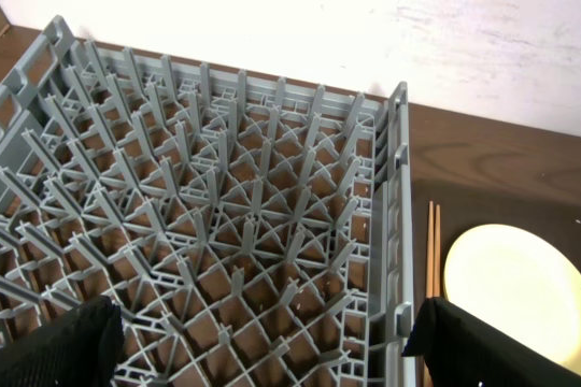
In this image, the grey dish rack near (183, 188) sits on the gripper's left.
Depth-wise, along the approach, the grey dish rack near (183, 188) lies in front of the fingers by 34.1 centimeters.
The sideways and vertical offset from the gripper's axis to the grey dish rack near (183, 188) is 10.5 centimeters to the left and 12.2 centimeters down.
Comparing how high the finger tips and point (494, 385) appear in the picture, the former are higher.
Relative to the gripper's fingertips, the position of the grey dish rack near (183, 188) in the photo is higher.
